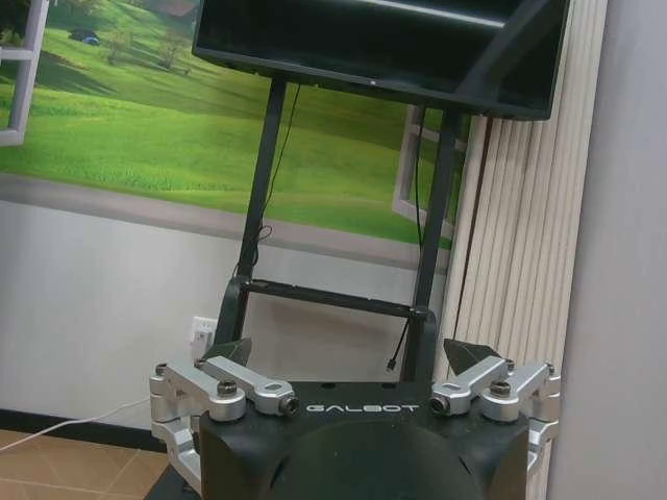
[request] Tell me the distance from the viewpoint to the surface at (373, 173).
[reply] Roughly 1.3 m.
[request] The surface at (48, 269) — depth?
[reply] Roughly 1.2 m.
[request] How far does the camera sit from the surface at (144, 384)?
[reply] Roughly 1.2 m.
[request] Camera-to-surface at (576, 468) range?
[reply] Roughly 1.1 m.
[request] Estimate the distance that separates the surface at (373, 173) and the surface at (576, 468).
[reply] Roughly 1.0 m.
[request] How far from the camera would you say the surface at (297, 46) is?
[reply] Roughly 1.1 m.
